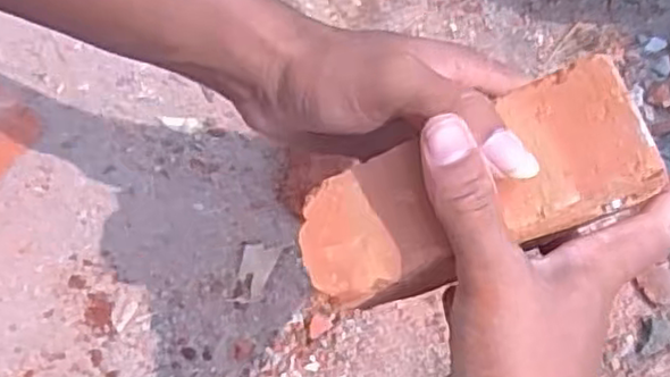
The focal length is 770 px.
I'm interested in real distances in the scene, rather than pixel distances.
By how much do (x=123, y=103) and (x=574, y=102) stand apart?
0.420 metres

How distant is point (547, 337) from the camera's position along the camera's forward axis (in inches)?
10.04

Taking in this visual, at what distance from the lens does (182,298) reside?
0.550 meters

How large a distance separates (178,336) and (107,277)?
68 mm

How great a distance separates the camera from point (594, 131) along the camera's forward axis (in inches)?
10.58

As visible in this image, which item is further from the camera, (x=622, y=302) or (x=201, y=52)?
(x=622, y=302)

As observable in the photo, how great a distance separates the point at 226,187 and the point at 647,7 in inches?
14.95

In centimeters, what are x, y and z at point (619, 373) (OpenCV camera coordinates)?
(19.5, 12.6, 51.3)

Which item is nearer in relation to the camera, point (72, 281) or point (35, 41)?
point (72, 281)

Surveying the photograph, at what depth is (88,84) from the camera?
61.6 centimetres

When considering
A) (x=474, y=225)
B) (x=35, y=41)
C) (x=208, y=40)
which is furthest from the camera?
(x=35, y=41)

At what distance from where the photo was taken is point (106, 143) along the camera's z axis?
1.956 ft

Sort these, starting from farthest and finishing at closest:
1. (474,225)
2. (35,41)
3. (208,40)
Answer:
(35,41) → (208,40) → (474,225)

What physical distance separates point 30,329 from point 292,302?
177mm

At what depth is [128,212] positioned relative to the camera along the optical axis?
1.894 feet

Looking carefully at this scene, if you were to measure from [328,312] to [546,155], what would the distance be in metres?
0.289

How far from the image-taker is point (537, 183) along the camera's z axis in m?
0.276

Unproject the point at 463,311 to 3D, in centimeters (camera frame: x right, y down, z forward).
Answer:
(4.4, 4.2, 26.1)

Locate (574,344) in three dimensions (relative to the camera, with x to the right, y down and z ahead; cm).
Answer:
(8.3, 5.4, 26.0)

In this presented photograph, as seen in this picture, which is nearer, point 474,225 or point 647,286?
point 474,225

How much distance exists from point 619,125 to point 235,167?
0.366 meters

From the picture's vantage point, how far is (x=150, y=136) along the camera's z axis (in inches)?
23.44

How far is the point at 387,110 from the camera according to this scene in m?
0.287
